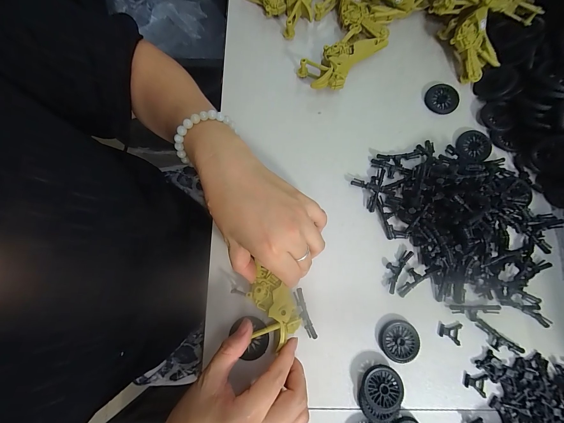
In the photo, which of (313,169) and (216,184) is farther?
(313,169)

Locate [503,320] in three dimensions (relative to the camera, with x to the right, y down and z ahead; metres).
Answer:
(0.225, 0.111, 0.255)

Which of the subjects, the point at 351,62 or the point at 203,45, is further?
the point at 203,45

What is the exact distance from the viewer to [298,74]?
1.006 feet

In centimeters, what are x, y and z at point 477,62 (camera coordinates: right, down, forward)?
(23.6, -18.0, 30.3)

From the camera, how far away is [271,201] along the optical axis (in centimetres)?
18.5

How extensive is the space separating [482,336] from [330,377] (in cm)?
15.8

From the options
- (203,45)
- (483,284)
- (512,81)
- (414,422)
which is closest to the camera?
(414,422)

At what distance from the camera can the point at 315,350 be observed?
0.250 meters

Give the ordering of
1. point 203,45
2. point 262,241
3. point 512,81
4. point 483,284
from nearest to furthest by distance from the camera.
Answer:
point 262,241
point 483,284
point 512,81
point 203,45

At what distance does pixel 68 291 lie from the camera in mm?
285

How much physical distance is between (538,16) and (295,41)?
11.29 inches

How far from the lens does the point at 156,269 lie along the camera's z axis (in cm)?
33.5

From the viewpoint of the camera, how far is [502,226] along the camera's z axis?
26.1 centimetres

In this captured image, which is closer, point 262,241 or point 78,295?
point 262,241

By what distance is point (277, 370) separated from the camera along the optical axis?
203mm

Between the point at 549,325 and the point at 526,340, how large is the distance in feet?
0.097

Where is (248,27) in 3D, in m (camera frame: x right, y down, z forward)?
(-0.044, -0.243, 0.333)

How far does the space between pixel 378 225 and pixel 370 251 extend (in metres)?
0.029

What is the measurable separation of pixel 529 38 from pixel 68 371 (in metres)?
0.631

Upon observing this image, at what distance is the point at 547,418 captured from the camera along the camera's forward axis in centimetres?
23.2

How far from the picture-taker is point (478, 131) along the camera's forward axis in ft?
0.969

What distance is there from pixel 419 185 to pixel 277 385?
0.756ft
